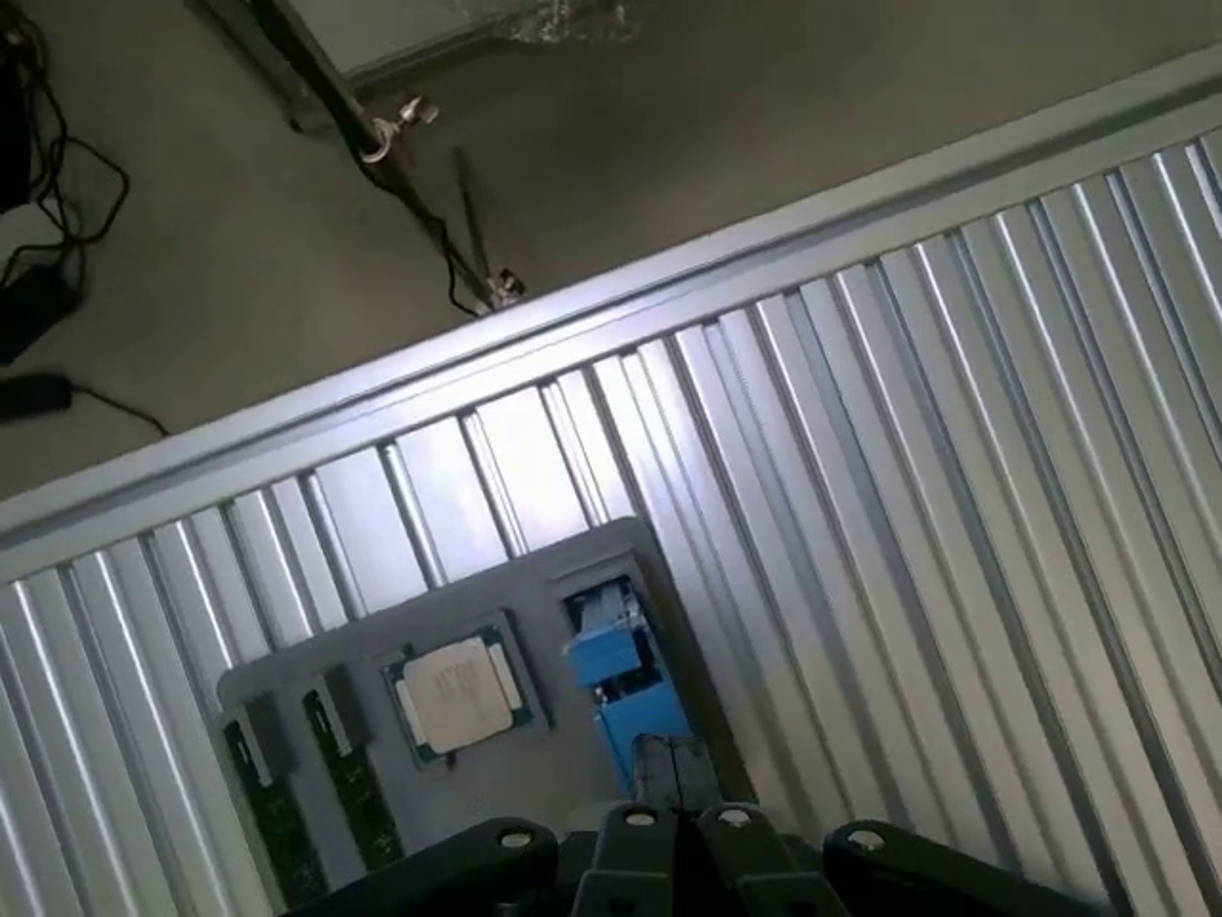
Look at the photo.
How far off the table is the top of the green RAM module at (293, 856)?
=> around 3.0 cm
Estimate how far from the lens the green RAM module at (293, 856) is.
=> around 31.5 cm
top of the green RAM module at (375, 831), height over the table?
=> around 3.4 cm
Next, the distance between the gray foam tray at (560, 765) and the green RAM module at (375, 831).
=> around 8.2 cm
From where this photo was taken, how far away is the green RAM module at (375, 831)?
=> around 31.6 cm
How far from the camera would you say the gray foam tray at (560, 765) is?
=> around 33.1 cm
